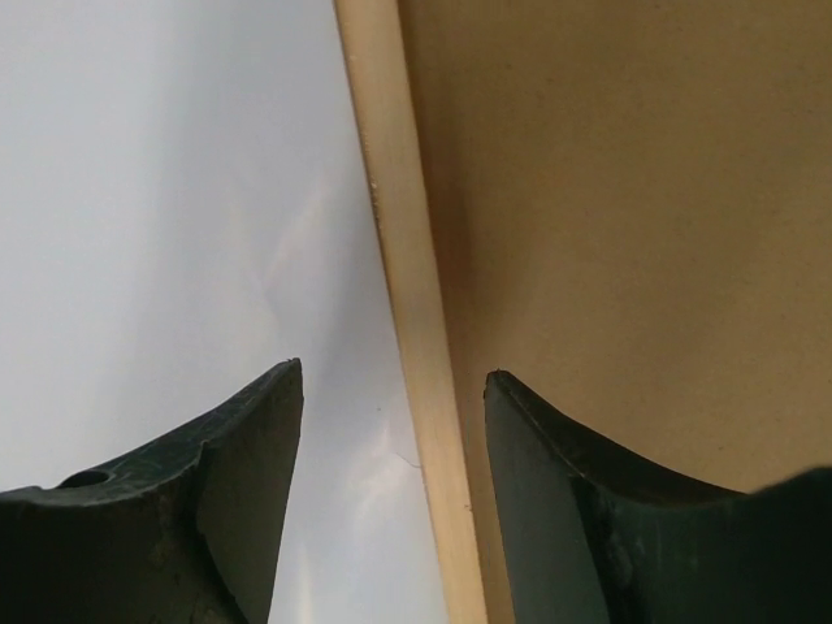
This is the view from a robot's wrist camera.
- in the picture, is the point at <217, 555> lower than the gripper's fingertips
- Yes.
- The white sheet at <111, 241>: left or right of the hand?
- That's left.
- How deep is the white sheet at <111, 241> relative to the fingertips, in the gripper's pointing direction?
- Roughly 7.1 centimetres.
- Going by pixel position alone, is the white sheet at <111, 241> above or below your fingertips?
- The white sheet at <111, 241> appears above the fingertips in the camera image.
